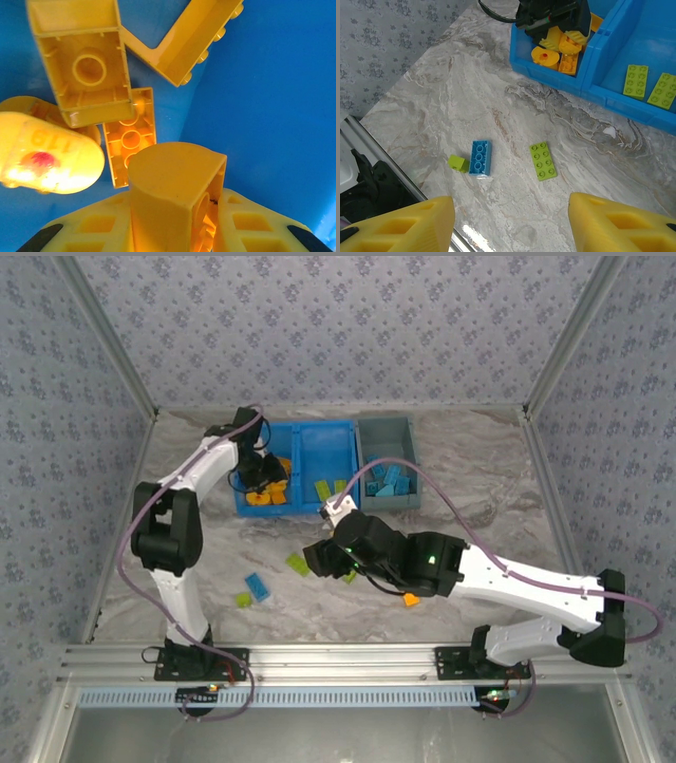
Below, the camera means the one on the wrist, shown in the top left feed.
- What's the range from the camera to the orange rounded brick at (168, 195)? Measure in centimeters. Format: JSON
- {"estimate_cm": 5.9}
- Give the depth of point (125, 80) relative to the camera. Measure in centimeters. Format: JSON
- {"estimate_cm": 9.3}
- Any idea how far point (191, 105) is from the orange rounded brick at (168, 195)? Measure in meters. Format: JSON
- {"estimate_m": 0.108}
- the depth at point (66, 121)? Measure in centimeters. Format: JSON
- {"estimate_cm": 9.3}
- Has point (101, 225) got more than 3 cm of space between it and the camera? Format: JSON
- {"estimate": true}
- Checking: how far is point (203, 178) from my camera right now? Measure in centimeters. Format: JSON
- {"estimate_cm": 6.6}
